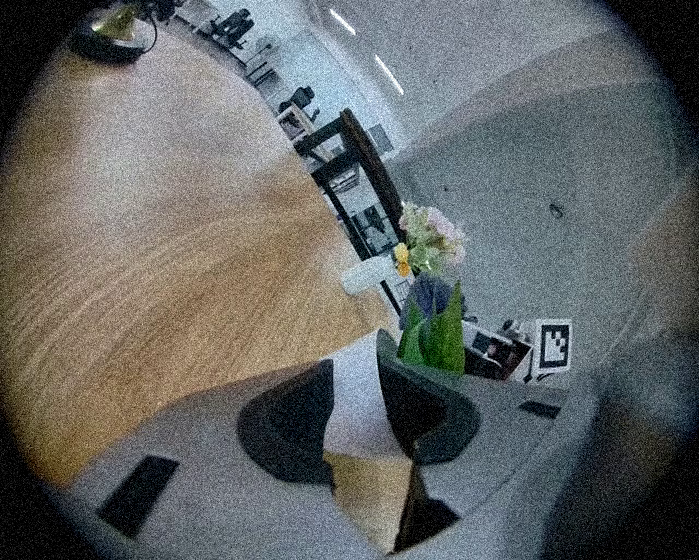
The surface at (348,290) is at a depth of 0.367 m.
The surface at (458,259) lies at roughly 0.327 m from the camera.
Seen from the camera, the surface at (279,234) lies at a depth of 0.230 m.
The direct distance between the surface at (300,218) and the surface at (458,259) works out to 0.350 m.
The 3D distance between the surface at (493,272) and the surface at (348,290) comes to 4.823 m.
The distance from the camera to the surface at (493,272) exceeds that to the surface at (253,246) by 3.308 m.
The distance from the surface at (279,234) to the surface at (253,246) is 0.064 m.
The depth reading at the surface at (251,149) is 0.236 m.
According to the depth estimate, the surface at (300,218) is 0.322 m from the camera.
